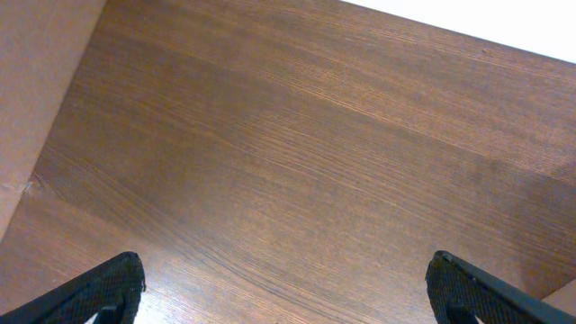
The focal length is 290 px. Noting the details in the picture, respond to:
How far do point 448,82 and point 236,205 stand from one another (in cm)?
33.2

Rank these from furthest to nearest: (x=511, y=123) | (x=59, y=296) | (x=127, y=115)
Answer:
(x=127, y=115)
(x=511, y=123)
(x=59, y=296)

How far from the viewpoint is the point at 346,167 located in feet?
1.288

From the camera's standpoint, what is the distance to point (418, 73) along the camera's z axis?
1.288ft

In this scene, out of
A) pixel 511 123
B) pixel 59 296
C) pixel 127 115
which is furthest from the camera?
pixel 127 115

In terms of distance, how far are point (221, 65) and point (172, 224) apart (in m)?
0.243

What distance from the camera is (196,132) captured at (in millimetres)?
427

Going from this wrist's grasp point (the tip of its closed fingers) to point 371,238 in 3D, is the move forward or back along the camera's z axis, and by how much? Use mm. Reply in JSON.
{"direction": "forward", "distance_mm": 283}

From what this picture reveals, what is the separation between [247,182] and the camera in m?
0.409

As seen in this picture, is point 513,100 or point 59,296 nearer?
point 59,296

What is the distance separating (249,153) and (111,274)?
1.107ft

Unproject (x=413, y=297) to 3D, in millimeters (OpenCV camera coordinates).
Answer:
(157, 169, 364)

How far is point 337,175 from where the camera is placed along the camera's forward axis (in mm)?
393

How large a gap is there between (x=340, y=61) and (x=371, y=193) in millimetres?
187

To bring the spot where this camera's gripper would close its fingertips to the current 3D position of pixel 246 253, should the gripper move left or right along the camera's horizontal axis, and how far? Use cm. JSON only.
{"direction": "left", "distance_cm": 5.7}

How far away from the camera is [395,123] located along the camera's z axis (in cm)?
39.0

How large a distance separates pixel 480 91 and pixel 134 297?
438 millimetres

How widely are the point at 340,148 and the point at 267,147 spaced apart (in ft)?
0.330

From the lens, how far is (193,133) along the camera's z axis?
428 millimetres

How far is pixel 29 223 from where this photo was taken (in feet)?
1.484

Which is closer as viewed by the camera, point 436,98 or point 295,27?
point 436,98

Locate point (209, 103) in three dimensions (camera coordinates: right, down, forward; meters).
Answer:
(-0.117, -0.088, 0.430)

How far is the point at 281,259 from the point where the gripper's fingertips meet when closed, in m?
0.311

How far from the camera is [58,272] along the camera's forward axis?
17.19 inches

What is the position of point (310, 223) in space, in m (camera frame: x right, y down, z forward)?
(0.029, 0.081, 0.391)

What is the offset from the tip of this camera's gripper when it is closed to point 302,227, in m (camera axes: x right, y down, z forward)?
(0.020, 0.052, 0.297)
